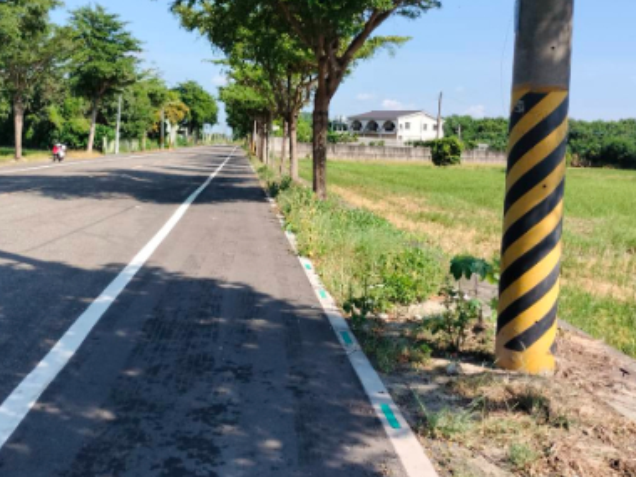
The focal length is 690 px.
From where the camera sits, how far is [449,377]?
5161 millimetres

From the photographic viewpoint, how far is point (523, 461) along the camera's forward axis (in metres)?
3.83

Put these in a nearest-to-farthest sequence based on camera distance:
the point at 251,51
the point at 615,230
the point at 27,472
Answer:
1. the point at 27,472
2. the point at 615,230
3. the point at 251,51

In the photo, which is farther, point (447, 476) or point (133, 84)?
point (133, 84)

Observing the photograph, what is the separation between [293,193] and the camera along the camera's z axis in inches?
719

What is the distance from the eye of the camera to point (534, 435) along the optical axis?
4.20 metres

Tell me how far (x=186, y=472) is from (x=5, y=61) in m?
37.5

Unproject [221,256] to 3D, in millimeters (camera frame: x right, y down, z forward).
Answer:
(-1414, 264, 10097)

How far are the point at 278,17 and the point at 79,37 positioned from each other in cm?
3074

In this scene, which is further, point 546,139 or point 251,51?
point 251,51

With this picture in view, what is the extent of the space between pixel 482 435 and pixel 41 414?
2.60 m

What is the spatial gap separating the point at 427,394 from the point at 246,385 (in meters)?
1.24

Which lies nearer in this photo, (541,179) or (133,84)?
(541,179)

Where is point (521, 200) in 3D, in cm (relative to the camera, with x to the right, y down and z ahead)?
(147, -29, 511)

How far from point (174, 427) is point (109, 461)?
0.52 meters

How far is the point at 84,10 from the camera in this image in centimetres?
4628

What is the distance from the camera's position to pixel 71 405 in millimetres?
4220

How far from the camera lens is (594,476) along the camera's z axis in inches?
147

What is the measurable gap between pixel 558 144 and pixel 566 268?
22.9ft

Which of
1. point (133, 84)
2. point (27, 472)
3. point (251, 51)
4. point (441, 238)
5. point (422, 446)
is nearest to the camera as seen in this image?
point (27, 472)

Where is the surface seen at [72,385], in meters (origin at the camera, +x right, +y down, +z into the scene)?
(-1.61, 0.97, 4.53)

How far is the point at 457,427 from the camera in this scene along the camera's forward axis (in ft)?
13.7

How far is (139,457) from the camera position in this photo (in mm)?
3632
